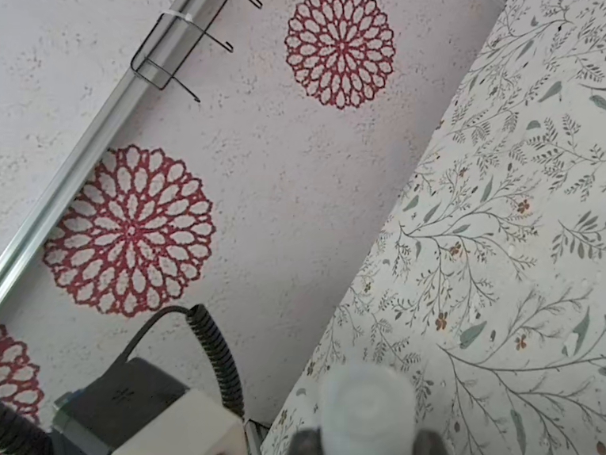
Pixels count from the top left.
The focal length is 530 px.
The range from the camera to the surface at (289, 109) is 75 centimetres.
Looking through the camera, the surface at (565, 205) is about 42 centimetres away.
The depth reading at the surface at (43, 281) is 72 centimetres.
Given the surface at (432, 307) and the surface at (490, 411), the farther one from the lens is the surface at (432, 307).
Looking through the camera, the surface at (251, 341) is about 79 centimetres away.
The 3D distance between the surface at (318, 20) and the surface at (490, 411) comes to 55 centimetres.
